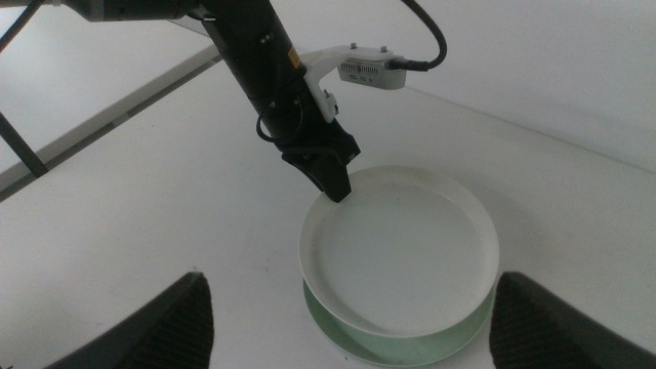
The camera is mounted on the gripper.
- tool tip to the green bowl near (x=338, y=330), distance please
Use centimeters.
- around 34.2 centimeters
